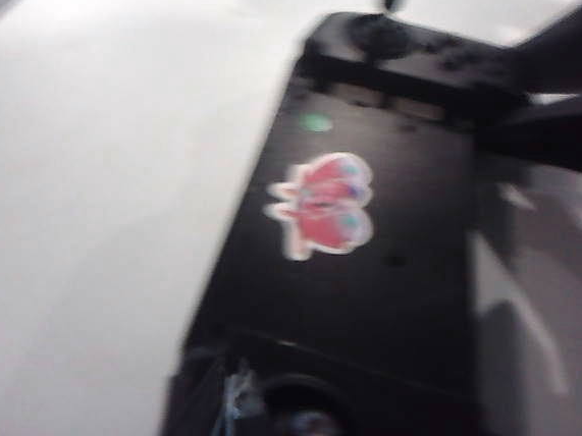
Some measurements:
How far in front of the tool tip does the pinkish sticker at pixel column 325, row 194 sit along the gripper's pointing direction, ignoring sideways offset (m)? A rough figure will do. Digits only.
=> 0.08
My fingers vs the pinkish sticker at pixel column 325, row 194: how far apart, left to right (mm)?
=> 26 to the right
